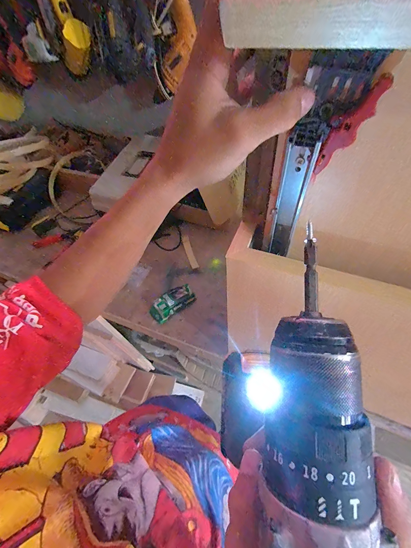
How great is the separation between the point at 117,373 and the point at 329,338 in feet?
4.18

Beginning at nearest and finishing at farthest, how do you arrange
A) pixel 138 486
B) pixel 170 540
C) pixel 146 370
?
pixel 170 540, pixel 138 486, pixel 146 370

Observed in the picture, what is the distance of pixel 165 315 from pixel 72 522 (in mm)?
431

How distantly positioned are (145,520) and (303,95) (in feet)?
1.57

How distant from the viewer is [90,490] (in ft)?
0.96

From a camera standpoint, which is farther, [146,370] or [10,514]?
[146,370]

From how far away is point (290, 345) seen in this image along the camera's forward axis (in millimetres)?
116

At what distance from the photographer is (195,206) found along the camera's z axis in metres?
0.76

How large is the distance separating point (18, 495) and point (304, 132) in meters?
0.37

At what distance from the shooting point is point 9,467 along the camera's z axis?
22.7cm

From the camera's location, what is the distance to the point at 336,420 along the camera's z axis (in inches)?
4.12

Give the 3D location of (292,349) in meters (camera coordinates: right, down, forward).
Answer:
(0.041, 0.035, 0.115)

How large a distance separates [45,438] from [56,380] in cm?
95.7

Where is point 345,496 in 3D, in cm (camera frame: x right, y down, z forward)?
(5.5, 8.8, 9.7)

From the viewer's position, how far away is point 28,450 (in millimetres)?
246

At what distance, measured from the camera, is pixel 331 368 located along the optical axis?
108 millimetres

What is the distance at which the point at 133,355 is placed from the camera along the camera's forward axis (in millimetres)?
1213

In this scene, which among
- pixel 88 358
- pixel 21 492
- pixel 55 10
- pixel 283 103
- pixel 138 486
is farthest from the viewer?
pixel 88 358

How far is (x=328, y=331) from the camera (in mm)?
113

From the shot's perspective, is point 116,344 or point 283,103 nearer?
point 283,103

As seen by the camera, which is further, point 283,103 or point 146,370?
point 146,370

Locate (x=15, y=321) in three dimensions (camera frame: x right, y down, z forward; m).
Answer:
(-0.180, 0.045, 0.234)
